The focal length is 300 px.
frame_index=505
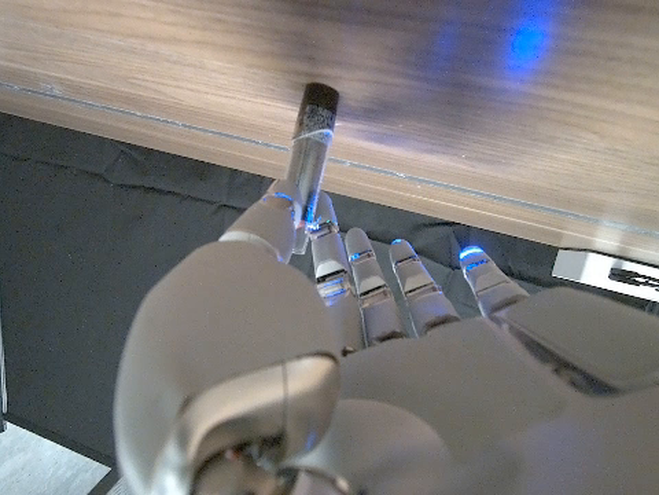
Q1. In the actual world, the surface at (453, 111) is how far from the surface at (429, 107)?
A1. Approx. 1.1 cm.

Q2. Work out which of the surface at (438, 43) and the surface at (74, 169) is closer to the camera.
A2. The surface at (438, 43).

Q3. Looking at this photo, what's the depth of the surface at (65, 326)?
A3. Approx. 77.0 cm.

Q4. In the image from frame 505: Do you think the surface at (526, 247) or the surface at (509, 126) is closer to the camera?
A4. The surface at (509, 126).

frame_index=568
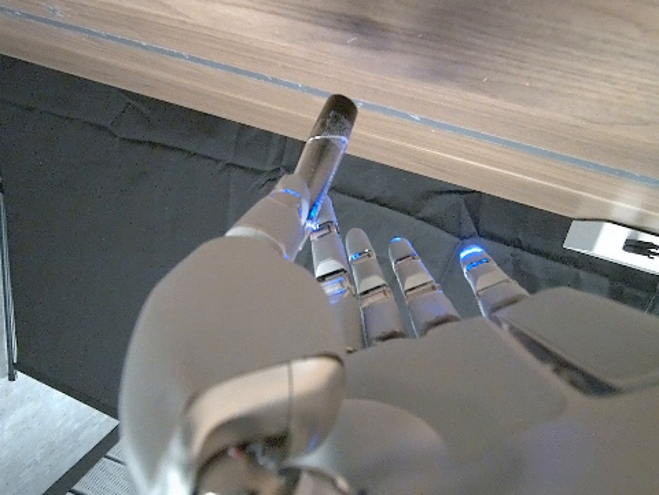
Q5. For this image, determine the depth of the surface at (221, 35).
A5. Approx. 23.0 cm.

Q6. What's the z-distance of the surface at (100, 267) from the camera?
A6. Approx. 76.4 cm.

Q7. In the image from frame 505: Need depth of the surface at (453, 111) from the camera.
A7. Approx. 14.8 cm.

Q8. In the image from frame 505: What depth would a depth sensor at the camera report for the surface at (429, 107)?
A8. Approx. 14.9 cm.

